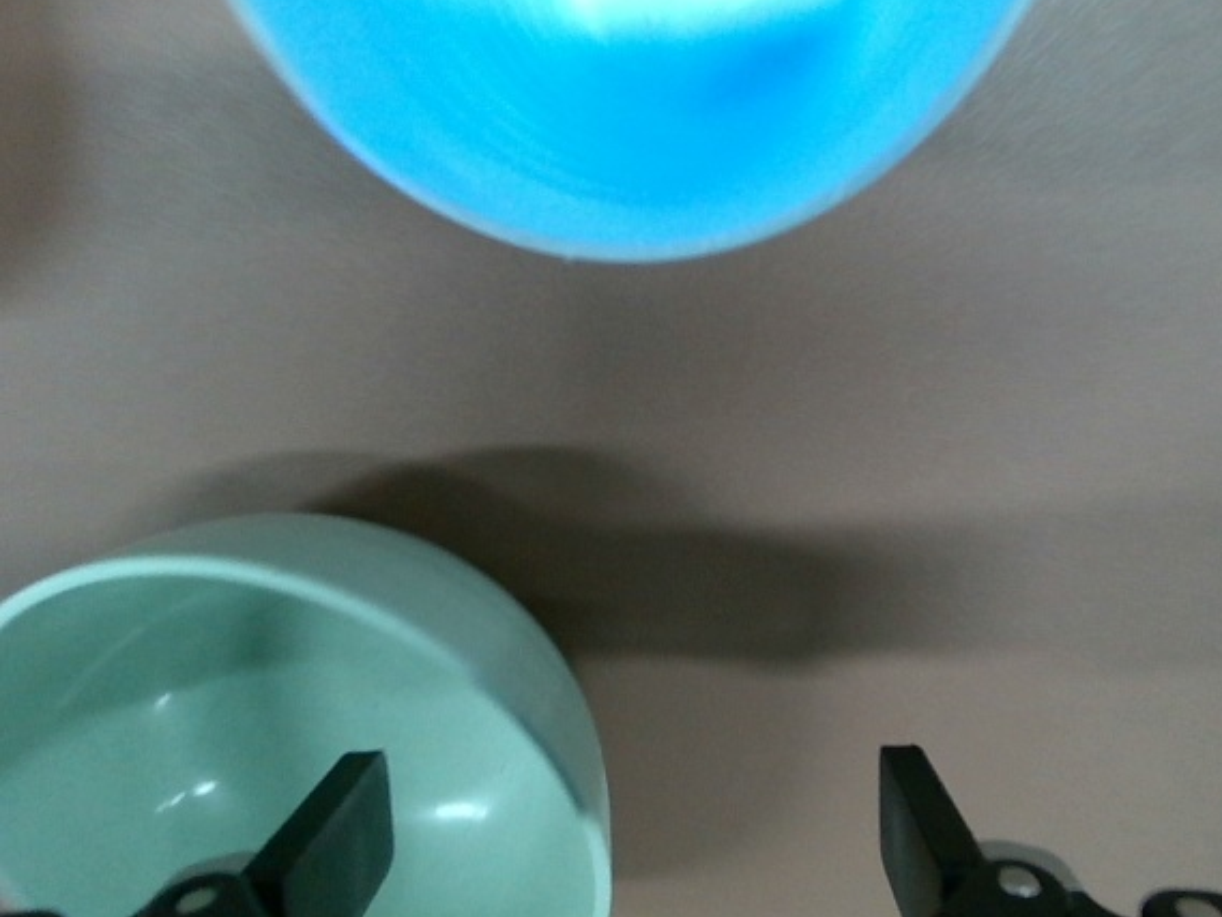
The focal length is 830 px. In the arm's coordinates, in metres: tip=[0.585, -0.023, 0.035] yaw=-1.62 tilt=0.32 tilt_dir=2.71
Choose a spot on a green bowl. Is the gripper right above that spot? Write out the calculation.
Green bowl: pixel (194, 673)
Where the gripper would land: (667, 631)
Offset right in the picture ≈ -0.117 m
Offset up in the picture ≈ -0.010 m
Picture right, in the arm's axes = (cos(yaw), sin(yaw)) = (cos(-1.62), sin(-1.62)) = (-0.049, -0.999)
Picture up, in the arm's axes = (-sin(yaw), cos(yaw)) = (0.999, -0.049)
Move = offset right * picture right + offset up * picture up = -0.117 * (-0.049, -0.999) + (-0.010) * (0.999, -0.049) = (-0.004, 0.117) m
New position = tip + move = (0.585, -0.023) + (-0.004, 0.117) = (0.581, 0.094) m
Length of the move = sqrt((-0.004)^2 + 0.117^2) = 0.117 m
Lined up (within 0.02 m)? 0.117 >= 0.02, so no
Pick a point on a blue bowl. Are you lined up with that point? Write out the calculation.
Blue bowl: pixel (580, 97)
Where the gripper would land: (667, 631)
Offset right in the picture ≈ -0.013 m
Offset up in the picture ≈ 0.120 m
Picture right, in the arm's axes = (cos(yaw), sin(yaw)) = (cos(-1.62), sin(-1.62)) = (-0.049, -0.999)
Picture up, in the arm's axes = (-sin(yaw), cos(yaw)) = (0.999, -0.049)
Move = offset right * picture right + offset up * picture up = -0.013 * (-0.049, -0.999) + 0.120 * (0.999, -0.049) = (0.121, 0.007) m
New position = tip + move = (0.585, -0.023) + (0.121, 0.007) = (0.706, -0.016) m
Length of the move = sqrt(0.121^2 + 0.007^2) = 0.121 m
Lined up (within 0.02 m)? 0.121 >= 0.02, so no
